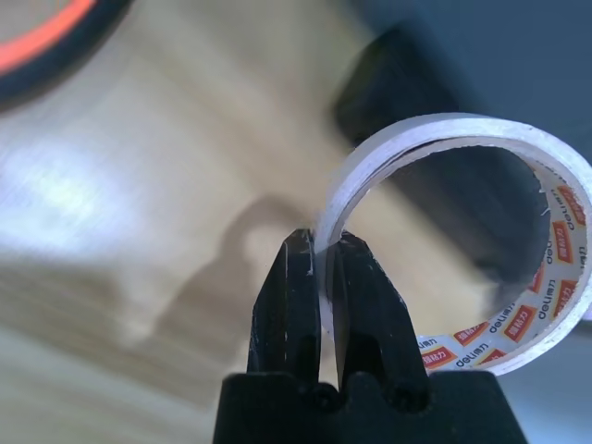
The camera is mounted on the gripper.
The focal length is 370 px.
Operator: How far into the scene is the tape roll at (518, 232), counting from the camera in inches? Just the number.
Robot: 10.6
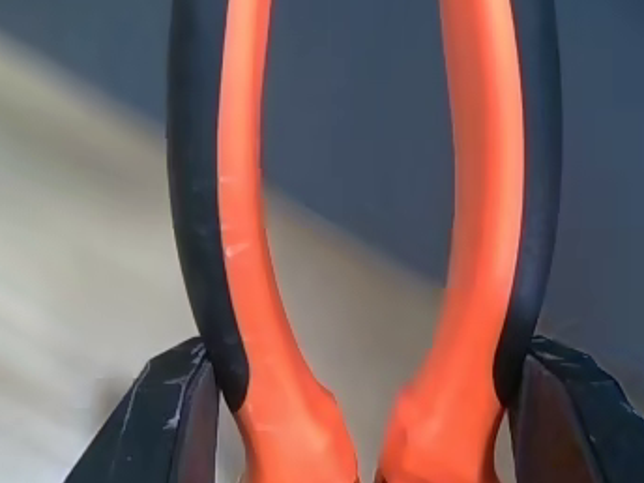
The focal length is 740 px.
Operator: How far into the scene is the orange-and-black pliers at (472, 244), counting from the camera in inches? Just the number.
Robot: 4.2
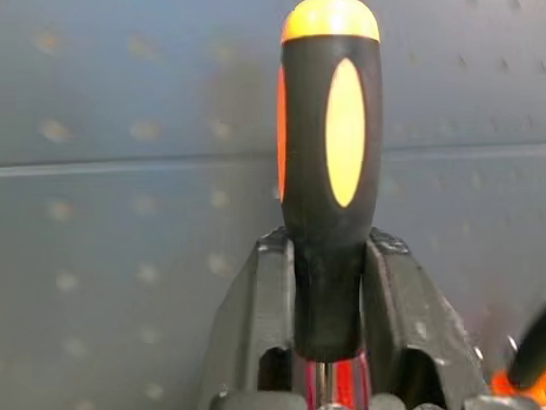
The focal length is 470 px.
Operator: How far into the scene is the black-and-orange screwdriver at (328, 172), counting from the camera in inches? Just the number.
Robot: 4.2
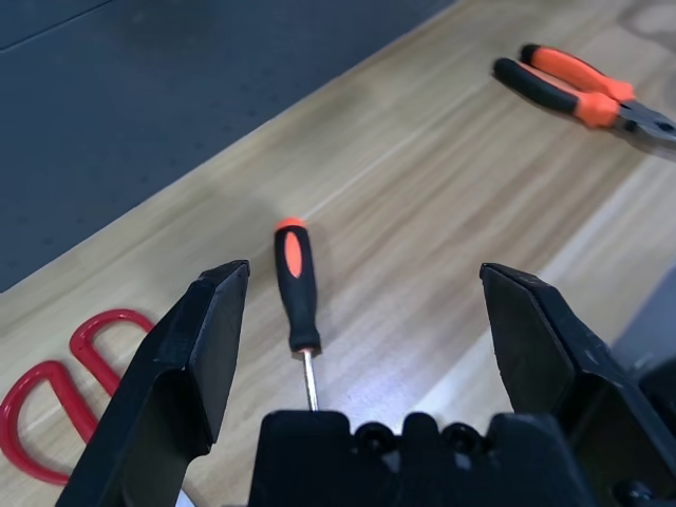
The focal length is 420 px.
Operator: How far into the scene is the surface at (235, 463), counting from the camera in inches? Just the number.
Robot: 8.2
